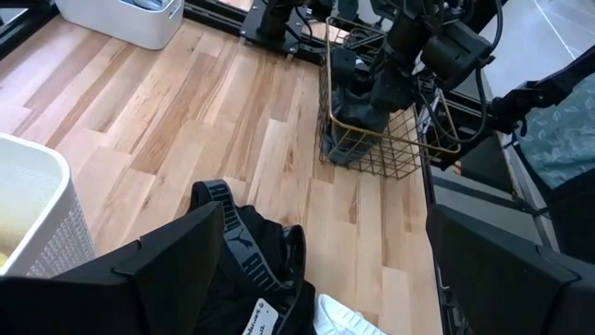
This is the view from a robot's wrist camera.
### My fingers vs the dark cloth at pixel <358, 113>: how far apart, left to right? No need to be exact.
3 inches to the right

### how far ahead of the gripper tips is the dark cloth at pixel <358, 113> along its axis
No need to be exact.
15 inches

